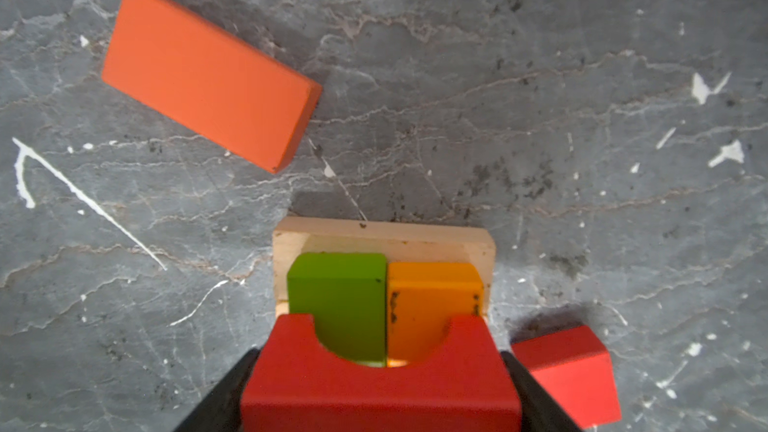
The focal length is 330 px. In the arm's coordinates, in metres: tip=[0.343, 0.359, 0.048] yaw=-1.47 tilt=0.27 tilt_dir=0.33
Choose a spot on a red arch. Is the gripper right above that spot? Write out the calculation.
Red arch: pixel (379, 402)
Where the gripper would land: (377, 353)
Offset right in the picture ~ 0.001 m
Offset up in the picture ~ 0.013 m (as if seen from straight overhead; perspective puts the point's pixel below the landing spot)
Picture right, in the arm's axes = (cos(yaw), sin(yaw)) = (cos(-1.47), sin(-1.47)) = (0.101, -0.995)
Picture up, in the arm's axes = (-sin(yaw), cos(yaw)) = (0.995, 0.101)
Move = offset right * picture right + offset up * picture up = 0.001 * (0.101, -0.995) + 0.013 * (0.995, 0.101) = (0.013, 0.000) m
Goal = tip + move = (0.343, 0.359) + (0.013, 0.000) = (0.356, 0.359) m
Distance to move = sqrt(0.013**2 + 0.000**2) = 0.013 m
Lined up (within 0.02 m)? 0.013 < 0.02, so yes
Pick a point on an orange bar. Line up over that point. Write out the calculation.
Orange bar: pixel (432, 295)
Where the gripper would land: (377, 353)
Offset right in the picture ~ 0.016 m
Offset up in the picture ~ 0.017 m
Picture right, in the arm's axes = (cos(yaw), sin(yaw)) = (cos(-1.47), sin(-1.47)) = (0.101, -0.995)
Picture up, in the arm's axes = (-sin(yaw), cos(yaw)) = (0.995, 0.101)
Move = offset right * picture right + offset up * picture up = 0.016 * (0.101, -0.995) + 0.017 * (0.995, 0.101) = (0.019, -0.014) m
Goal = tip + move = (0.343, 0.359) + (0.019, -0.014) = (0.362, 0.345) m
Distance to move = sqrt(0.019**2 + (-0.014)**2) = 0.024 m
Lined up to begin with (within 0.02 m)? 0.024 >= 0.02, so no
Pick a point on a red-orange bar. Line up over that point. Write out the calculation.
Red-orange bar: pixel (208, 76)
Where the gripper would land: (377, 353)
Offset right in the picture ~ -0.053 m
Offset up in the picture ~ 0.077 m
Picture right, in the arm's axes = (cos(yaw), sin(yaw)) = (cos(-1.47), sin(-1.47)) = (0.101, -0.995)
Picture up, in the arm's axes = (-sin(yaw), cos(yaw)) = (0.995, 0.101)
Move = offset right * picture right + offset up * picture up = -0.053 * (0.101, -0.995) + 0.077 * (0.995, 0.101) = (0.071, 0.061) m
Goal = tip + move = (0.343, 0.359) + (0.071, 0.061) = (0.414, 0.420) m
Distance to move = sqrt(0.071**2 + 0.061**2) = 0.094 m
Lined up to begin with (within 0.02 m)? 0.094 >= 0.02, so no
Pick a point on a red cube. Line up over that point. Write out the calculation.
Red cube: pixel (571, 371)
Where the gripper would land: (377, 353)
Offset right in the picture ~ 0.068 m
Offset up in the picture ~ -0.018 m
Picture right, in the arm's axes = (cos(yaw), sin(yaw)) = (cos(-1.47), sin(-1.47)) = (0.101, -0.995)
Picture up, in the arm's axes = (-sin(yaw), cos(yaw)) = (0.995, 0.101)
Move = offset right * picture right + offset up * picture up = 0.068 * (0.101, -0.995) + (-0.018) * (0.995, 0.101) = (-0.011, -0.069) m
Goal = tip + move = (0.343, 0.359) + (-0.011, -0.069) = (0.332, 0.290) m
Distance to move = sqrt((-0.011)**2 + (-0.069)**2) = 0.070 m
Lined up to begin with (within 0.02 m)? 0.070 >= 0.02, so no
